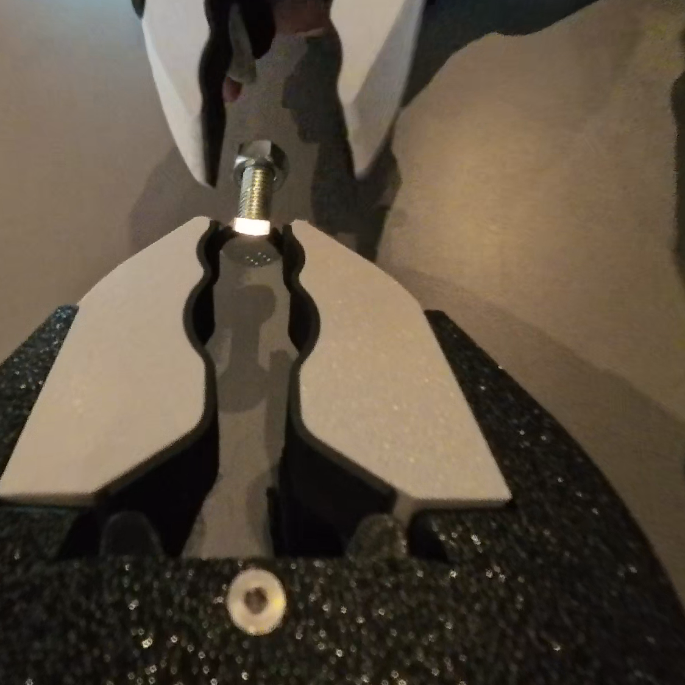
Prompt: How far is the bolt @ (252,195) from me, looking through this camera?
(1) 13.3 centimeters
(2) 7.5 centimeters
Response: 1

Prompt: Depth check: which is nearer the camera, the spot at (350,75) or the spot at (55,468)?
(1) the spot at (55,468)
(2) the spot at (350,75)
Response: 1

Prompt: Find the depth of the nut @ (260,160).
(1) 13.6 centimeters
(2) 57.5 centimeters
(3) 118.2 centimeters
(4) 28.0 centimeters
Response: 1

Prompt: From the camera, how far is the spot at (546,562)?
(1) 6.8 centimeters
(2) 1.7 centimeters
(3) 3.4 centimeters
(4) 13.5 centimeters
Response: 1

